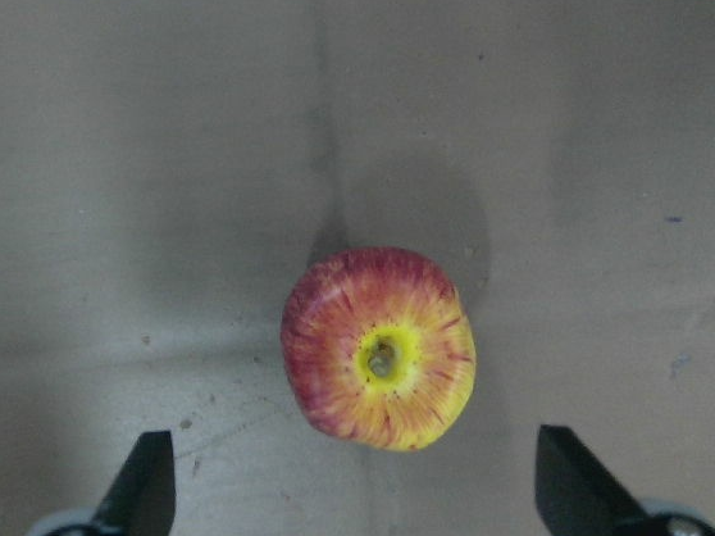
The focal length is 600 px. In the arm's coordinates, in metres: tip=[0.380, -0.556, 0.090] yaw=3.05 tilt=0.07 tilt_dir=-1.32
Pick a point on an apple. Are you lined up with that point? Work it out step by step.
Apple: pixel (377, 337)
Spot straight below the gripper: (348, 414)
Offset right in the picture ≈ 0.009 m
Offset up in the picture ≈ 0.023 m
Picture right, in the arm's axes = (cos(yaw), sin(yaw)) = (cos(3.05), sin(3.05)) = (-0.996, 0.091)
Picture up, in the arm's axes = (-sin(yaw), cos(yaw)) = (-0.091, -0.996)
Move = offset right · picture right + offset up · picture up = 0.009 · (-0.996, 0.091) + 0.023 · (-0.091, -0.996) = (-0.011, -0.022) m
Goal = tip + move = (0.380, -0.556) + (-0.011, -0.022) = (0.369, -0.578) m
Length of the move = √((-0.011)² + (-0.022)²) = 0.025 m
Lined up (within 0.02 m)? 0.025 ≥ 0.02, so no
